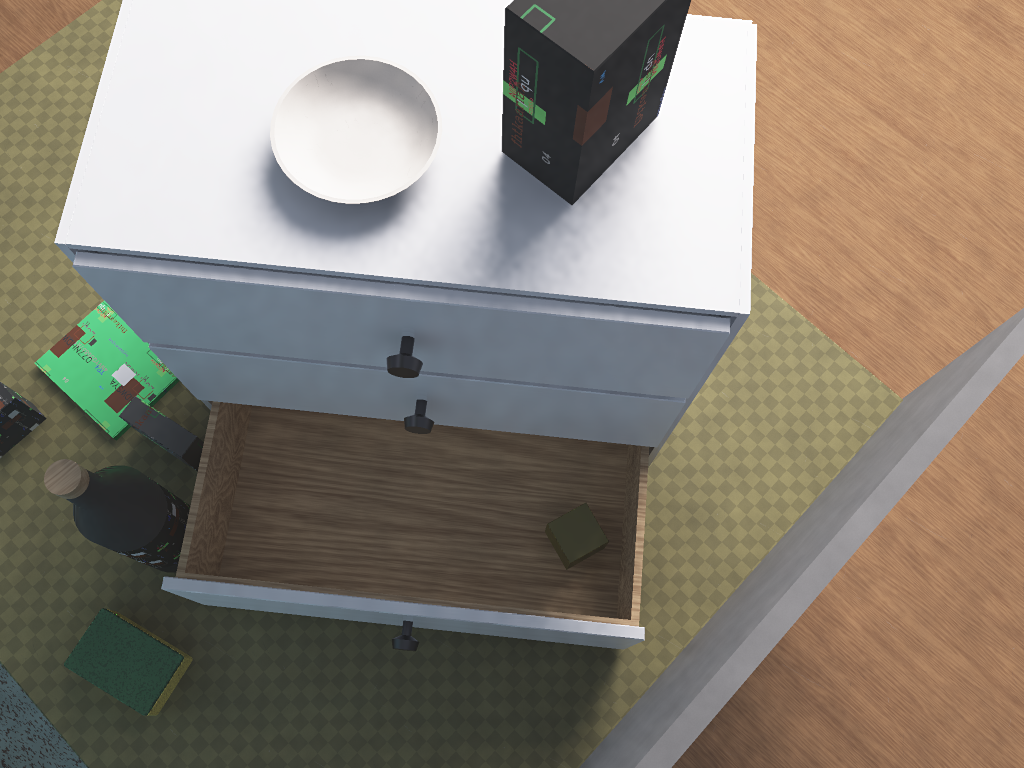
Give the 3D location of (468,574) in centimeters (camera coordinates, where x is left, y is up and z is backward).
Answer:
(4.8, -21.0, -106.1)

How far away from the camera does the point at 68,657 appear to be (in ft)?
3.272

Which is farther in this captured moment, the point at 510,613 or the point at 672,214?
the point at 510,613

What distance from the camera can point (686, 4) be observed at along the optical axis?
0.587 m

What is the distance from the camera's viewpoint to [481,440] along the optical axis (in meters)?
1.110

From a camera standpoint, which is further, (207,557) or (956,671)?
(956,671)

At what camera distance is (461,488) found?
1.092 meters

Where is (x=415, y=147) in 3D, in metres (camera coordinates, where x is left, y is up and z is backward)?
(0.068, 0.168, -0.684)

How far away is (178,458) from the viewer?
3.598 ft

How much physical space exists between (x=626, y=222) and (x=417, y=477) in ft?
1.667

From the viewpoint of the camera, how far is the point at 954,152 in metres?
2.013

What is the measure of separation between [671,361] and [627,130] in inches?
6.81

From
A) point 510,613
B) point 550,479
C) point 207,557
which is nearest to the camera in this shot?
point 510,613

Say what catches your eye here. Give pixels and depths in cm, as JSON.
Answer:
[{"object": "box", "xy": [163, 432], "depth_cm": 104.0}]

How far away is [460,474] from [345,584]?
175 mm

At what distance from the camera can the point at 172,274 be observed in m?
0.666

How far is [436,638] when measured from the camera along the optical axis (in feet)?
3.440

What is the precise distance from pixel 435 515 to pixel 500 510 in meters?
0.073
